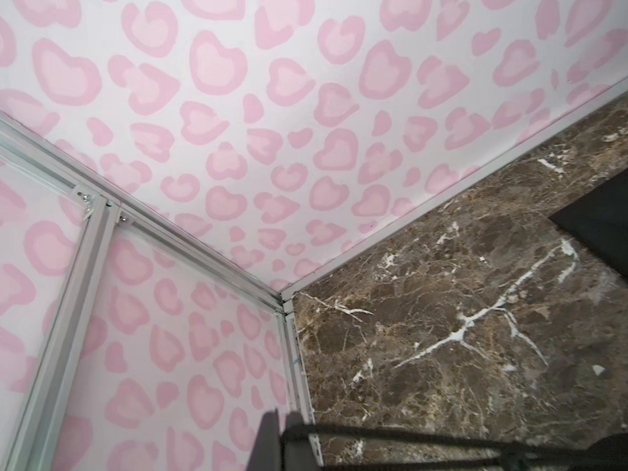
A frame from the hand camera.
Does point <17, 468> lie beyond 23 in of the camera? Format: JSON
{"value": false}
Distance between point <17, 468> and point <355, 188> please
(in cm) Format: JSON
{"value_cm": 52.5}
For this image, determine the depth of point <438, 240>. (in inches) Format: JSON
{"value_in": 22.5}
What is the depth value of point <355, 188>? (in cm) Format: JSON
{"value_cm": 58.5}
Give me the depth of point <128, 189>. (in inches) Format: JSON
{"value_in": 18.8}
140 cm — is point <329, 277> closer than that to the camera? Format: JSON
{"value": true}
